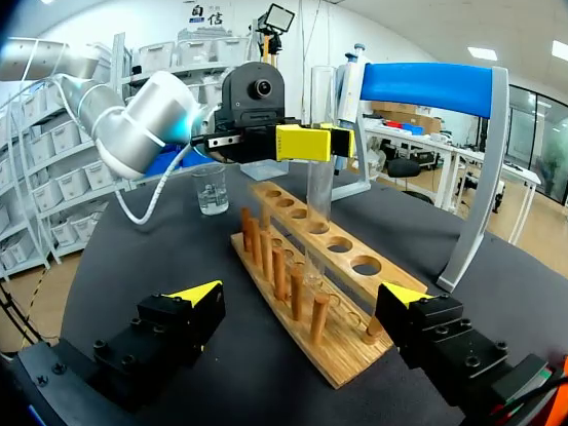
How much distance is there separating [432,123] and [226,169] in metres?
3.408

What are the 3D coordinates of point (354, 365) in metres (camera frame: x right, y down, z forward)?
(0.053, 0.121, 0.132)

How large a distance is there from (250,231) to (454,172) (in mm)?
1790

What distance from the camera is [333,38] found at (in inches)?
87.13

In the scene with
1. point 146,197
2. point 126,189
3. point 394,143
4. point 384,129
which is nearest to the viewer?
point 146,197

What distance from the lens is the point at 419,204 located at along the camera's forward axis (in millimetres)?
392

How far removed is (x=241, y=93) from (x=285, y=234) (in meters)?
0.213

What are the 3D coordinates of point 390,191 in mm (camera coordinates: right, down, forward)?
(246, -50, 456)

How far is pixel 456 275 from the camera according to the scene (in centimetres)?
18.6

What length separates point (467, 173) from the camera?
2.223 meters

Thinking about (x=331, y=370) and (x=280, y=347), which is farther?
(x=280, y=347)

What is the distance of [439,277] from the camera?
215mm

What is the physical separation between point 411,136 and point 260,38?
1.562 m

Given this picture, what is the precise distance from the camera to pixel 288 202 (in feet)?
0.794

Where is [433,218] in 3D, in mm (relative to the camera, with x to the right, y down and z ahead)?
(283, 11, 340)

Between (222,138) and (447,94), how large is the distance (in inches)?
10.38

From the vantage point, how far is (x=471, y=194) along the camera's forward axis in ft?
7.199

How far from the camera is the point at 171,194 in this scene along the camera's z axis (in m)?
0.511

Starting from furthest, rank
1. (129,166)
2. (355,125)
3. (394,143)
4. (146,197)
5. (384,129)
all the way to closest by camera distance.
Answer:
(394,143) > (384,129) > (146,197) > (355,125) > (129,166)

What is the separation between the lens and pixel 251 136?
0.629 ft

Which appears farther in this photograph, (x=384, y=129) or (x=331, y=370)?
(x=384, y=129)

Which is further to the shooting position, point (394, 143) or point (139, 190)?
point (394, 143)

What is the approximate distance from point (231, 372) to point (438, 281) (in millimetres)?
247
